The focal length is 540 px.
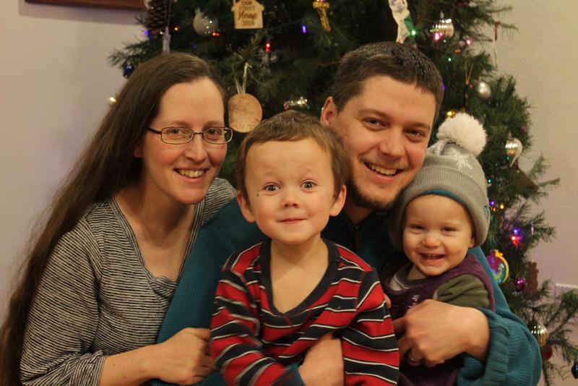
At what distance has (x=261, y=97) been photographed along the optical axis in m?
2.14

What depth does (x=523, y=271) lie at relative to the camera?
2.47m

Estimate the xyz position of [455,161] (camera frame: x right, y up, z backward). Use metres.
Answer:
(0.44, 0.08, -1.43)

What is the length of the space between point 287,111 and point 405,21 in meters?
0.97

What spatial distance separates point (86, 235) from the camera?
1.40 meters

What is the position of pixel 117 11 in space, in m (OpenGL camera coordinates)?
(-0.96, 1.02, -3.03)

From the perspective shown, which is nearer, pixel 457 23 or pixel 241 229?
pixel 241 229

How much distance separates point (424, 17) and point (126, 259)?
1.44m

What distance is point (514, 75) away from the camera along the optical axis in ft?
10.3

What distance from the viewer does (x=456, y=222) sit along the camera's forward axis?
1.35 meters

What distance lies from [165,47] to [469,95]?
126 centimetres

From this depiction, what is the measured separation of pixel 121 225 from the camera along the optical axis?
1461mm

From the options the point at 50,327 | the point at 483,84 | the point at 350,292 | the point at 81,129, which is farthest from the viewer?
the point at 81,129

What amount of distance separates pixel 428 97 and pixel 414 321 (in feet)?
1.90

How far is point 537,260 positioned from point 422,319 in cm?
223

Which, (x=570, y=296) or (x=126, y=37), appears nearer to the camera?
(x=570, y=296)

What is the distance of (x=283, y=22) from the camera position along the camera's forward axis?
2299mm

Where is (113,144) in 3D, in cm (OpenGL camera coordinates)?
(-48, 13, -147)

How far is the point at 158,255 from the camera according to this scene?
1518 mm

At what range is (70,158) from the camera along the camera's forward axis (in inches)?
120

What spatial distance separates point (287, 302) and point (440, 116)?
140 cm

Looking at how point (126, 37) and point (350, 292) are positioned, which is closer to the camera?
point (350, 292)

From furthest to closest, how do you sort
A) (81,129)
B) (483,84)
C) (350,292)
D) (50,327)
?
1. (81,129)
2. (483,84)
3. (50,327)
4. (350,292)
